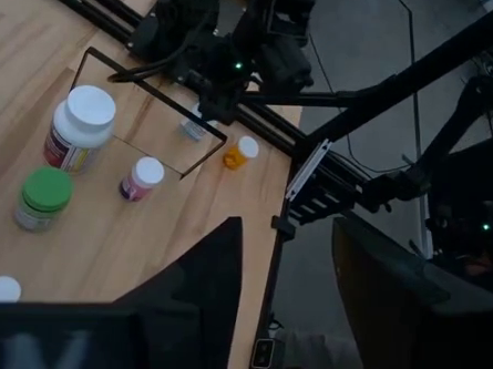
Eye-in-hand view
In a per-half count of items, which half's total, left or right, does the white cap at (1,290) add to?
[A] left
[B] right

[A] left

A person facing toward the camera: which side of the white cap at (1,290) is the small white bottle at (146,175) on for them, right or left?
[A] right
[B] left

[B] left

